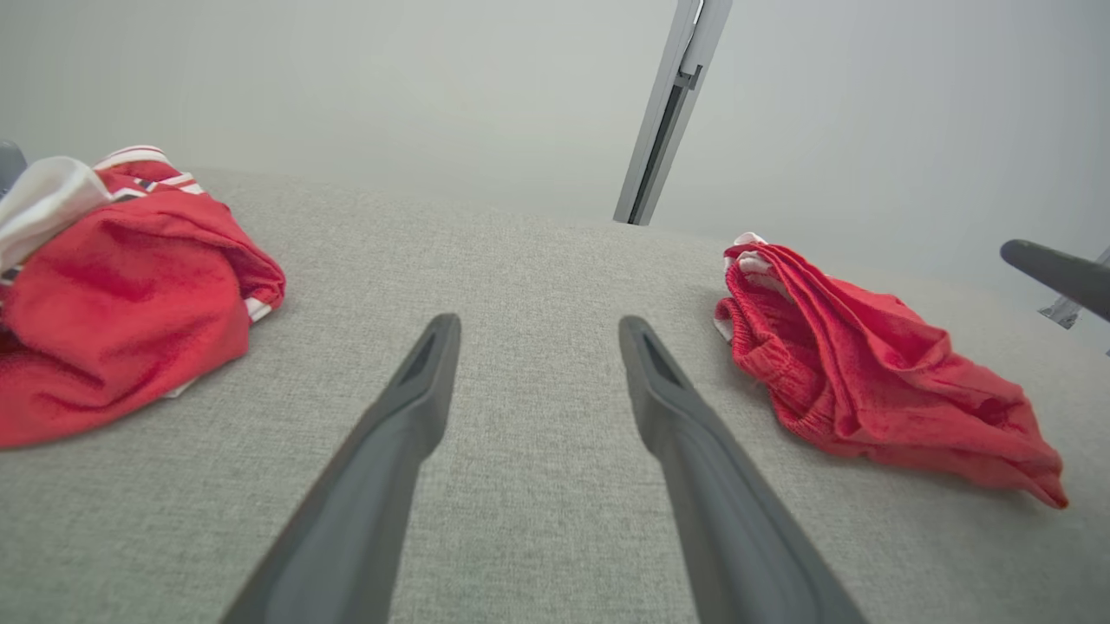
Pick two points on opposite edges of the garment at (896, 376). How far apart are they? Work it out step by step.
Physical size ~ 7.6 cm
Edges: (860, 457), (922, 320)
Apparent size = sqrt((922 - 860)**2 + (457 - 320)**2) = 150 px
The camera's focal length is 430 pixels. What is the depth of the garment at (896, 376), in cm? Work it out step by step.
Depth = focal length * physical size / apparent size = 430 * 7.6 / 150 = 21.8 cm
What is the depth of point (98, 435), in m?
0.16
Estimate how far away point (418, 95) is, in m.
0.62
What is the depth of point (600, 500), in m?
0.18
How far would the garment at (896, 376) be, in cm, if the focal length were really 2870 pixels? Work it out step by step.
Depth = focal length * physical size / apparent size = 2870 * 7.6 / 150 = 145.4 cm
